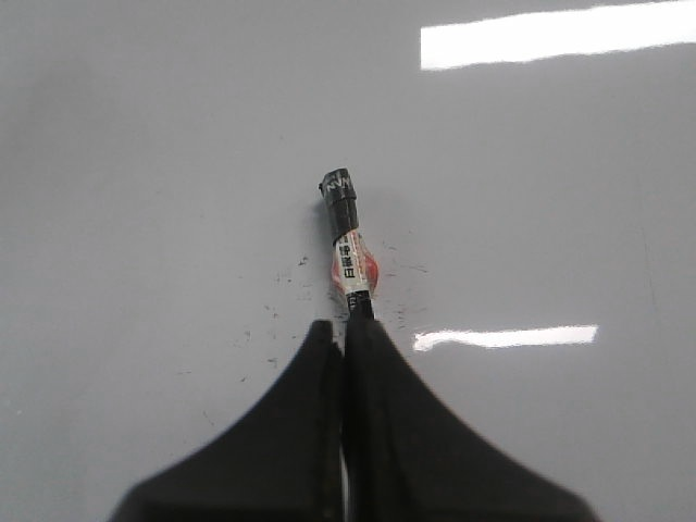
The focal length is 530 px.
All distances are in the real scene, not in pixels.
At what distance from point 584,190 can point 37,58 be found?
15.81 inches

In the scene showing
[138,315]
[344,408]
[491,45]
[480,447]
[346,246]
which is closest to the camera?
[480,447]

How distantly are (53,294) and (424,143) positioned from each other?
0.875 feet

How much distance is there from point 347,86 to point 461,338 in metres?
0.190

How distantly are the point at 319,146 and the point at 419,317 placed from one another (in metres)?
0.135

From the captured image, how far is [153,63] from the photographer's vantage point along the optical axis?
1.286 ft

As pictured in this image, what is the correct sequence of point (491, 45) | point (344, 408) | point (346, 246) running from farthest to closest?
point (491, 45)
point (346, 246)
point (344, 408)

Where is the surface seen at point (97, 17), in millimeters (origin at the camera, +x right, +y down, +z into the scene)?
(-189, -164, 404)

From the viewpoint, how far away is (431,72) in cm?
37.7

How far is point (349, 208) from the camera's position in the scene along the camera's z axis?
330 mm

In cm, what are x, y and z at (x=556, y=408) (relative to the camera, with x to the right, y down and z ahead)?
(12.3, 10.2, 32.0)

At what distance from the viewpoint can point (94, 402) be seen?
335 mm

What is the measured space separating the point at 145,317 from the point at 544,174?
0.278 m

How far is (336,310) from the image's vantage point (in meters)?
0.341

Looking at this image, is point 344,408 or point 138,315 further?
point 138,315

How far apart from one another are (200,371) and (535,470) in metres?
0.209

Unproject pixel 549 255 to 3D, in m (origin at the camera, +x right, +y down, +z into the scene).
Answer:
(0.128, 0.012, 0.342)

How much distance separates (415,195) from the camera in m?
0.357

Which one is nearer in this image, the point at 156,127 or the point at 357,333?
the point at 357,333

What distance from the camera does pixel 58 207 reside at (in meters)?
0.369

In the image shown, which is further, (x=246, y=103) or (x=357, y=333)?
(x=246, y=103)

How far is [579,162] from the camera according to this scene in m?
0.356

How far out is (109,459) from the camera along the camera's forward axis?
1.071 ft
